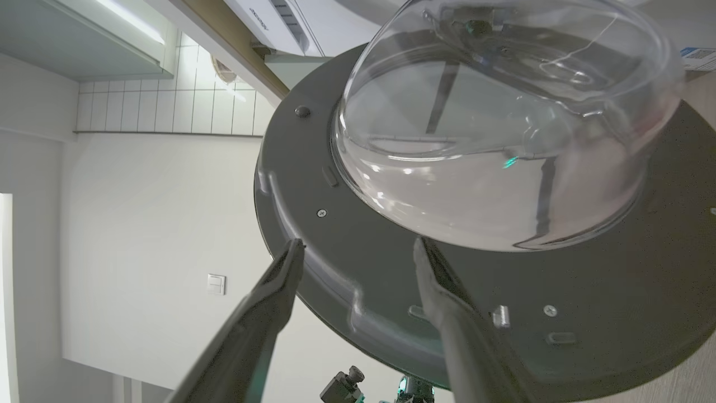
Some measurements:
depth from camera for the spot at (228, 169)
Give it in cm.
Approx. 150 centimeters.

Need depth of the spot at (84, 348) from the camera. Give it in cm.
Approx. 162 centimeters.

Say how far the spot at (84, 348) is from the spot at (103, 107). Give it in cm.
Approx. 150 centimeters.

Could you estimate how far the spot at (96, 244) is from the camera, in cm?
Approx. 162 centimeters.

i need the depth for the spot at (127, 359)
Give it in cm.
Approx. 159 centimeters.

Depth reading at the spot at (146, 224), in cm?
Approx. 158 centimeters.

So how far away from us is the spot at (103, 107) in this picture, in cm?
Approx. 160 centimeters.

